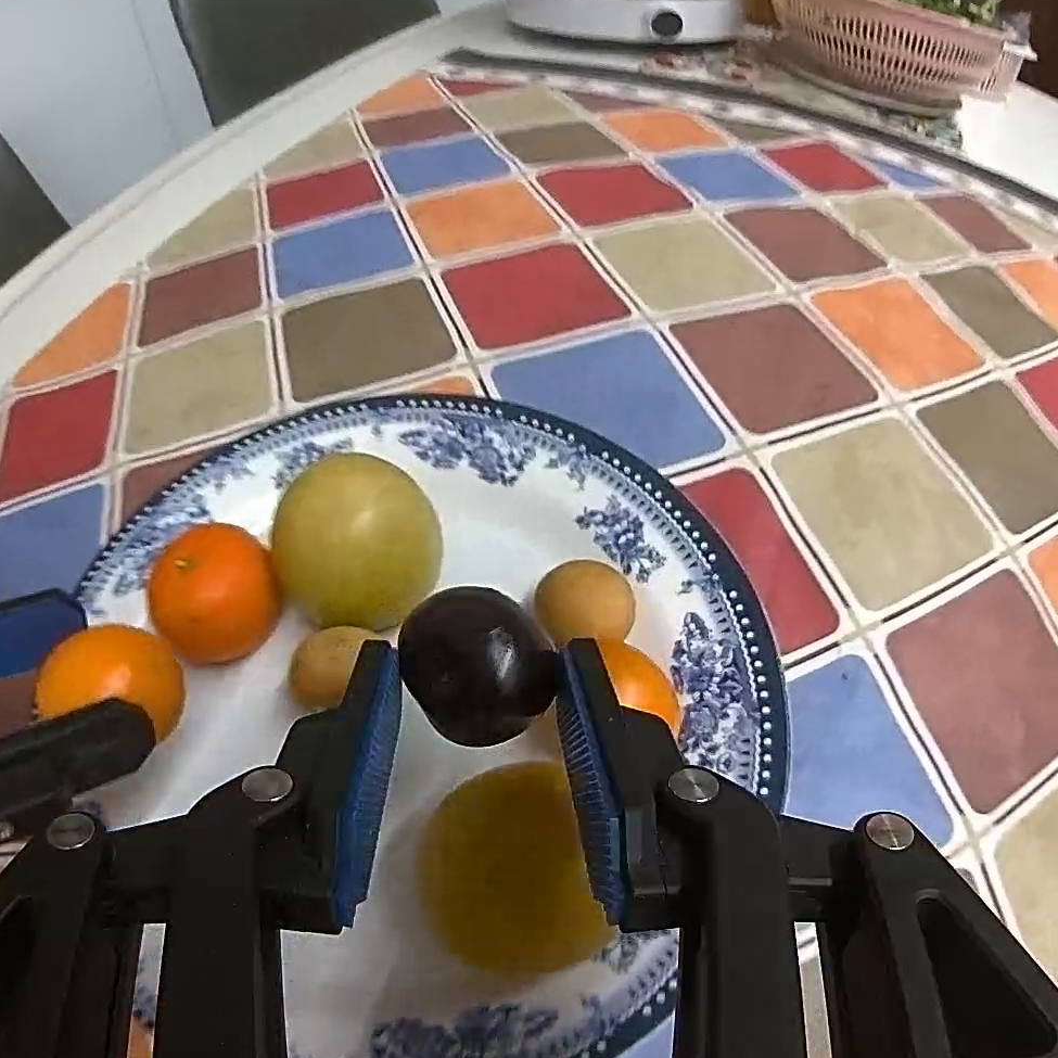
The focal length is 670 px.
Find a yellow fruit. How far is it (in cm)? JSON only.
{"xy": [515, 866], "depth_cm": 10.9}
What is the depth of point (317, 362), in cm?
26.9
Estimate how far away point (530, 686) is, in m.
0.114
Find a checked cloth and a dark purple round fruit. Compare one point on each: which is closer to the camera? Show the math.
Checked cloth: pixel (848, 385), depth ≈ 23.6 cm
Dark purple round fruit: pixel (476, 678), depth ≈ 11.3 cm
Compare the depths: 11.3 < 23.6
Closer to the camera: dark purple round fruit
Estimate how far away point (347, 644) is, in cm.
16.2
